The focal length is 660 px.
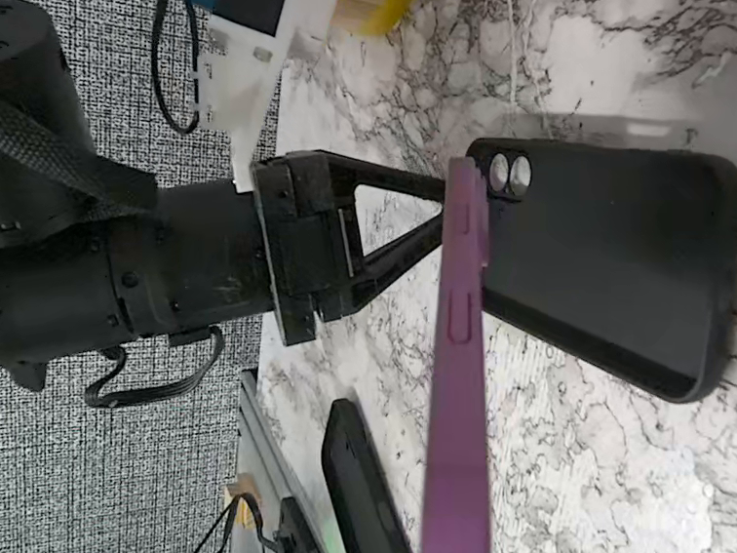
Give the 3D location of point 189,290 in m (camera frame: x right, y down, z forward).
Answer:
(-0.069, 0.005, 0.277)

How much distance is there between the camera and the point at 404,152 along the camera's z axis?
0.40 metres

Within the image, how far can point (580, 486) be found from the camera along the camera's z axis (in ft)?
0.84

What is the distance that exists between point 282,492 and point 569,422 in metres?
0.45

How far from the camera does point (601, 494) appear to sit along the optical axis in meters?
0.24

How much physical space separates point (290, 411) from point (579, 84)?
0.45 metres

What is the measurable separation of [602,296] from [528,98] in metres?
0.10

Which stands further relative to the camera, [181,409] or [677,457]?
[181,409]

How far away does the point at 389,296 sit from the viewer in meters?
0.43

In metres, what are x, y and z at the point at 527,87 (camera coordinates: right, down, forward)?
(0.073, -0.080, 0.286)

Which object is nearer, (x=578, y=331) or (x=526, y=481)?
(x=578, y=331)

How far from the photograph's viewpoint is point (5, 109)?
0.703ft

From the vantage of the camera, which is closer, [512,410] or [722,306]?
[722,306]

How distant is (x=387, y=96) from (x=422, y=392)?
0.587 feet

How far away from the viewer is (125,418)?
0.78 m

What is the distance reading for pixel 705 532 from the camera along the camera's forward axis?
0.20 meters

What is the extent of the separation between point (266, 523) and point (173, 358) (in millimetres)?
207

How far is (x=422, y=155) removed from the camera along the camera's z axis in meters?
0.38

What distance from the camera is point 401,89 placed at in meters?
0.41

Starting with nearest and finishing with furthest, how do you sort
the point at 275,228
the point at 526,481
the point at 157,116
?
1. the point at 275,228
2. the point at 526,481
3. the point at 157,116

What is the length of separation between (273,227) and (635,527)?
171mm

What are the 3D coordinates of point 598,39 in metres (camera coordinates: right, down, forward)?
(0.091, -0.087, 0.244)

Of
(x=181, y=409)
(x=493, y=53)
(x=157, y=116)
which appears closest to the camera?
(x=493, y=53)
